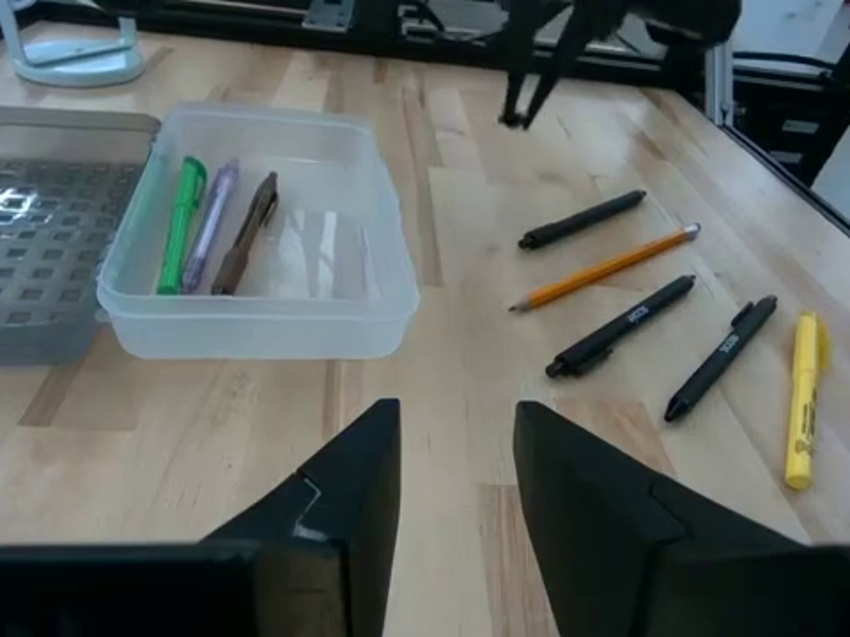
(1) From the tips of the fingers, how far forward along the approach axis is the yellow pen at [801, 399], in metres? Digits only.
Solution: 0.152
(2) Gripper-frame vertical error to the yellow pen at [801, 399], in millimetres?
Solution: 74 down
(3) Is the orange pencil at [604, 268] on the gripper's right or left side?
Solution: right
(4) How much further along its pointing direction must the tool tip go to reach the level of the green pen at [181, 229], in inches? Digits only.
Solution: 8.8
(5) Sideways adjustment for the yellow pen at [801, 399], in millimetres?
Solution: 182 right
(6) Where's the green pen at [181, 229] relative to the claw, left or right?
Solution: left
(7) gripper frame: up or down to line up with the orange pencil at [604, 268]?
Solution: down
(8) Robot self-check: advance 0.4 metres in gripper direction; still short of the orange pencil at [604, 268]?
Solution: No.
